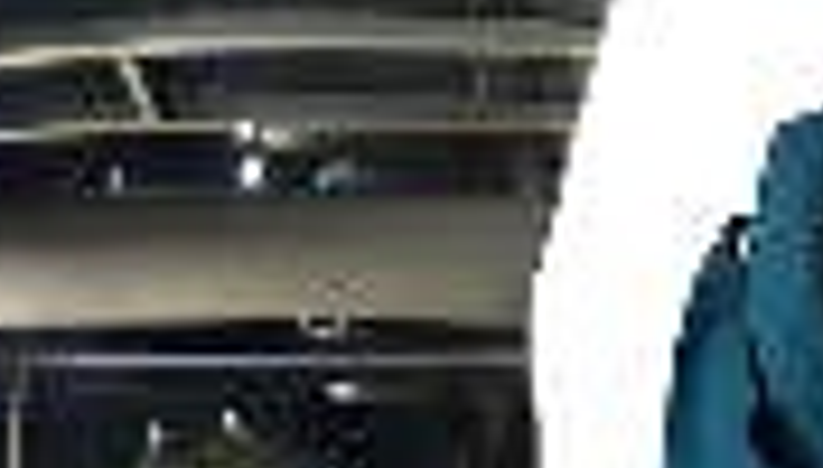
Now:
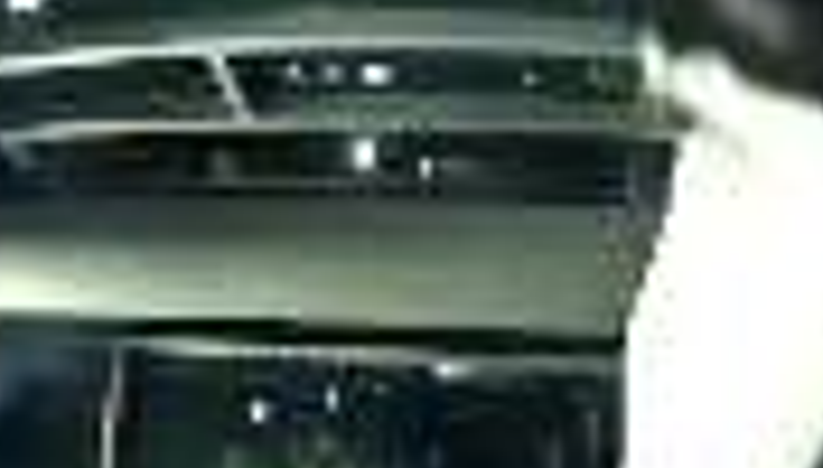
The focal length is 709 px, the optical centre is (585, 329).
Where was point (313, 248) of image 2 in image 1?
[218, 252]
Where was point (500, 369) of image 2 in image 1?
[408, 369]
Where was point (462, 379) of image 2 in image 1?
[371, 382]
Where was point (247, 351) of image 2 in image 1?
[158, 361]
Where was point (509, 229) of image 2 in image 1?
[410, 222]
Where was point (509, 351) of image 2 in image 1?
[416, 349]
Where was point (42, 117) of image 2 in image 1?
out of view
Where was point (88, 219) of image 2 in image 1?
out of view
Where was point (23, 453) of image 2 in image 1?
out of view
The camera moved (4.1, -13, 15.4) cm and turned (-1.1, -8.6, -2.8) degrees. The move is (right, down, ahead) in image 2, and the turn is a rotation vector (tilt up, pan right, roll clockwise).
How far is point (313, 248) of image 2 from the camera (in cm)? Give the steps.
In image 1: (218, 252)
Lens distortion: too large to triangulate
Depth ≈ 291.9 cm
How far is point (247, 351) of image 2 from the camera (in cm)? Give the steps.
In image 1: (158, 361)
Lens distortion: too large to triangulate
Depth ≈ 384.4 cm
